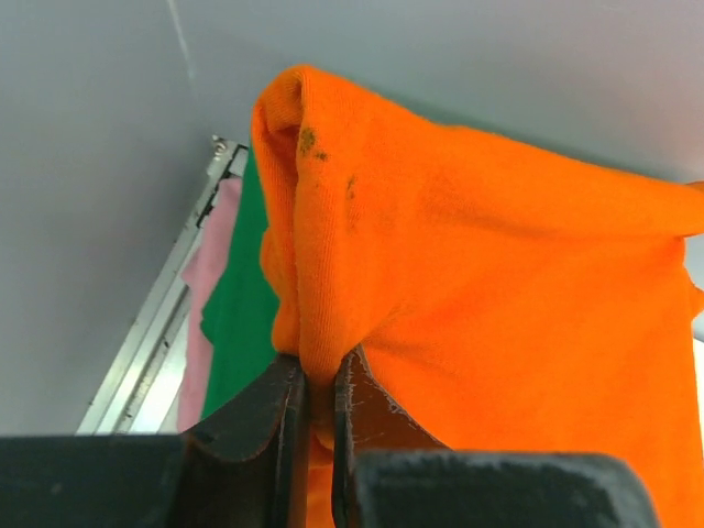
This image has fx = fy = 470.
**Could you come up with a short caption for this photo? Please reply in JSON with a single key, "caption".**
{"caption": "A dark gripper pinching a piece of bright fabric beside other cloths"}

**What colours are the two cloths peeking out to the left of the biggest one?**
Green and pink

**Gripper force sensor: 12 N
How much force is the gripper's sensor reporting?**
The gripper's force sensor is reporting 12 N.

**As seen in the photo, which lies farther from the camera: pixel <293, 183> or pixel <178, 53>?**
Pixel <178, 53>

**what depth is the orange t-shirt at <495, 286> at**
0.169 m

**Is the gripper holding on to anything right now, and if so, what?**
Yes, it is pinching a fold of orange cloth between its dark fingers.

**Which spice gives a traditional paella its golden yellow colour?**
Saffron

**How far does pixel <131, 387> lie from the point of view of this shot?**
0.312 m

